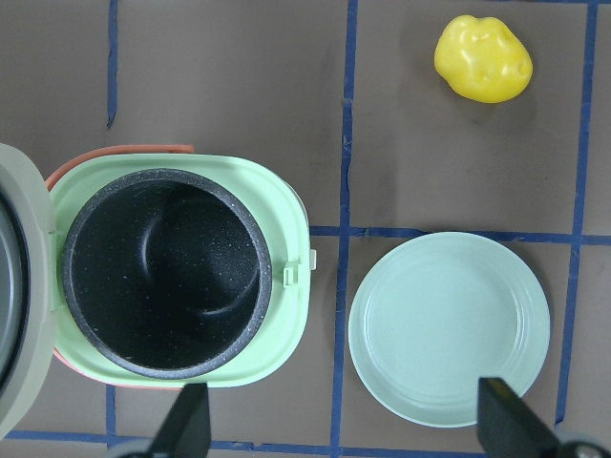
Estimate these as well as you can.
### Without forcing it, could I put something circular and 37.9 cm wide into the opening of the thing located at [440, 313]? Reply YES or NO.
NO

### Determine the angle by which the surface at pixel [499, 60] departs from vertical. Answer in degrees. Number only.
82

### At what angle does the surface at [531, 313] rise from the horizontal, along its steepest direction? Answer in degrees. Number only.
21

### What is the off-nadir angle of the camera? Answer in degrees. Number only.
5

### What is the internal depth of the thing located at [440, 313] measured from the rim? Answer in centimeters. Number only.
1.6

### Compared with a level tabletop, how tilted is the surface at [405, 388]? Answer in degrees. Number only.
12

